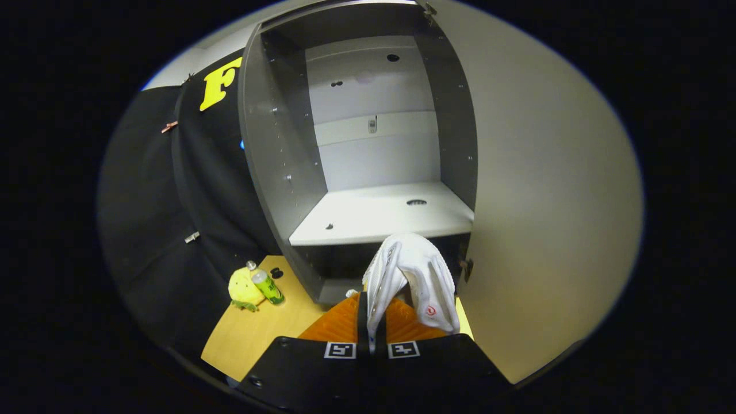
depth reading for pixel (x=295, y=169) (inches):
14.7
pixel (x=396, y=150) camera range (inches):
20.0
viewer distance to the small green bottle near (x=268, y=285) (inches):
16.0
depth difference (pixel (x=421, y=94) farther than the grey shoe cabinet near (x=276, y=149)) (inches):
4.7
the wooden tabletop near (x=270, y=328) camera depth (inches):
14.3
